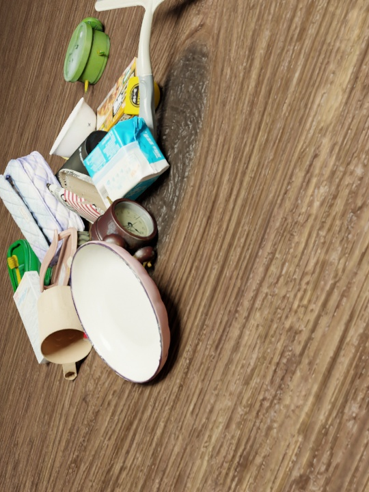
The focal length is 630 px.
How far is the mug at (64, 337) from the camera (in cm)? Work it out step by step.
Edges: (43, 290), (75, 376)
Real span across the view ≈ 15.4 cm
Span in pixels = √((75 - 43)² + (376 - 290)²) = 92 px
Depth = focal length · real span / span in pixels = 630 · 15.4 / 92 = 105.5 cm
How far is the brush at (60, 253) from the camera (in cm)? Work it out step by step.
Edges: (73, 228), (43, 289)
Real span across the view ≈ 11.7 cm
Span in pixels = √((73 - 43)² + (289 - 228)²) = 68 px
Depth = focal length · real span / span in pixels = 630 · 11.7 / 68 = 108.4 cm
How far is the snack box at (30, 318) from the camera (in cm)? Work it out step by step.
Edges: (31, 271), (39, 363)
Real span across the view ≈ 17.5 cm
Span in pixels = √((39 - 31)² + (363 - 271)²) = 92 px
Depth = focal length · real span / span in pixels = 630 · 17.5 / 92 = 119.8 cm
